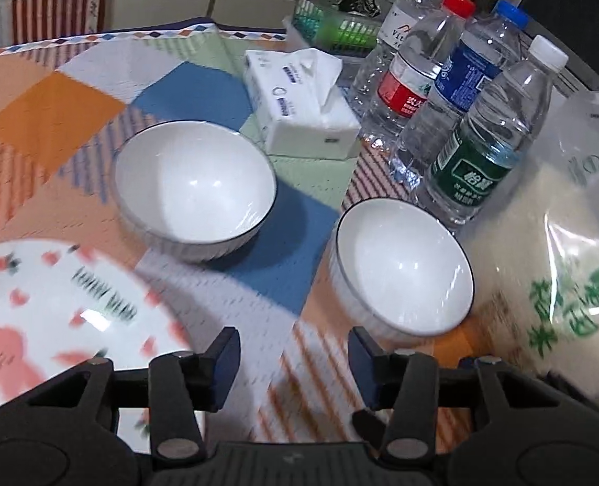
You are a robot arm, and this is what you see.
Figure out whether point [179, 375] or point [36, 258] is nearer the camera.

Point [179, 375]

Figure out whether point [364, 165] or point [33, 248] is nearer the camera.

Point [33, 248]

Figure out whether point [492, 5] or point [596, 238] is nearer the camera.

Point [596, 238]

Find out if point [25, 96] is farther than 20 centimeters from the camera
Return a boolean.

True

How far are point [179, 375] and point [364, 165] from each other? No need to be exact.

About 37 centimeters

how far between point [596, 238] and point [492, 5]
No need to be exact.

About 77 centimeters

